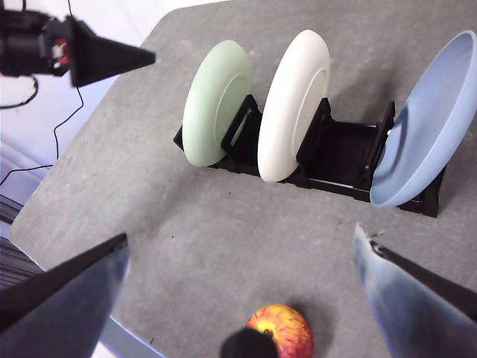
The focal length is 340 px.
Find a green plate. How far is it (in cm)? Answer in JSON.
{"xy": [215, 101], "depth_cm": 46.2}
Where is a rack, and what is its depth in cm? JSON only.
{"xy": [336, 159], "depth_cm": 49.9}
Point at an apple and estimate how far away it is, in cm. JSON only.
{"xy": [282, 331], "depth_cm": 35.0}
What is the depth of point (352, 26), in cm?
64.1
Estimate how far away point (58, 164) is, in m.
0.857
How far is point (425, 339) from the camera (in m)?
0.093
